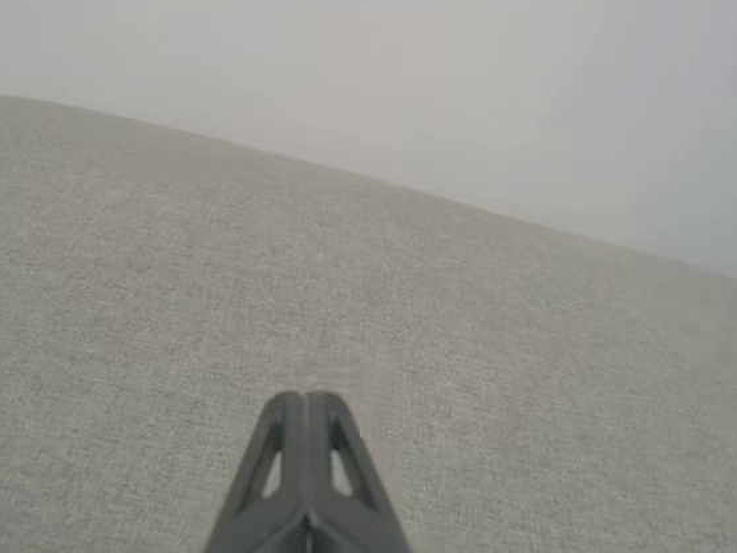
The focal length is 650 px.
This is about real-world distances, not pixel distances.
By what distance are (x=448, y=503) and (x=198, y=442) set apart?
0.323 ft

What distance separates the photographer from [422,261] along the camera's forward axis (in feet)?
1.300

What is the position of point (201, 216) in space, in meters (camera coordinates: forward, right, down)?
(0.377, -0.097, -0.035)

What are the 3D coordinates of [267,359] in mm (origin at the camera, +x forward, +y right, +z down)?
(283, -44, 37)

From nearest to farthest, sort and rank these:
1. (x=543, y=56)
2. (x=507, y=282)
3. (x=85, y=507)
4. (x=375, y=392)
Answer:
(x=85, y=507), (x=375, y=392), (x=507, y=282), (x=543, y=56)

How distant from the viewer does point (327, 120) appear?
702 millimetres

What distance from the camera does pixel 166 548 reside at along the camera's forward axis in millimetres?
199

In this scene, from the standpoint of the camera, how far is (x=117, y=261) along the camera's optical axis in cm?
31.6

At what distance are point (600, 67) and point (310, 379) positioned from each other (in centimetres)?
53.3

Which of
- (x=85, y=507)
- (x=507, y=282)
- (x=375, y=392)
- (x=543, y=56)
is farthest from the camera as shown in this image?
(x=543, y=56)

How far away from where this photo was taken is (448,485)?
0.824ft

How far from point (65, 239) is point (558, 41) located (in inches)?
20.57

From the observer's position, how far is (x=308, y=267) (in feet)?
1.164

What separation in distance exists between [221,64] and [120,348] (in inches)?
19.00

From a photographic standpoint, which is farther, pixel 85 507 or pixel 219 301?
pixel 219 301

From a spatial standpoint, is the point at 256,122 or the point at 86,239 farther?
the point at 256,122

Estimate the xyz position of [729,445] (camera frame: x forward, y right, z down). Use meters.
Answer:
(0.320, 0.177, 0.083)

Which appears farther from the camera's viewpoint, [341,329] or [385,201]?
[385,201]

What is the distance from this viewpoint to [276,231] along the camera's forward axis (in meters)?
0.382

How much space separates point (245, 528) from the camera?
0.074m

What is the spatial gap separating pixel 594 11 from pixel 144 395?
0.583 meters

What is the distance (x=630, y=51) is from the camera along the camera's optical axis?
26.30 inches

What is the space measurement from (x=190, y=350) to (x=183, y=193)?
154 millimetres
